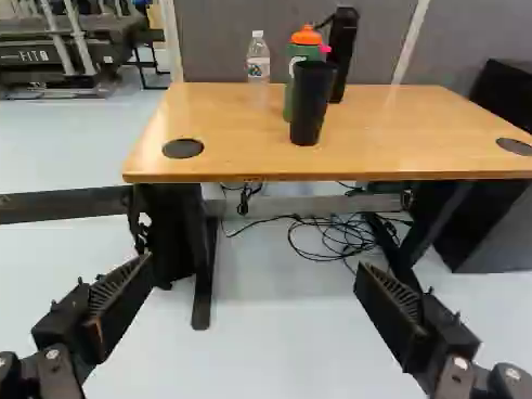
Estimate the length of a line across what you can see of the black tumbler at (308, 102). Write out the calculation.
Actual span ≈ 7.4 cm
Edges: (292, 102), (326, 104)
Apparent span = sqrt((326 - 292)^2 + (104 - 102)^2) = 34 px
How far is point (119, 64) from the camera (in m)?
2.72
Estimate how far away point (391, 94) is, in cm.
92.5
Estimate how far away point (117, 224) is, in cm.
140.7
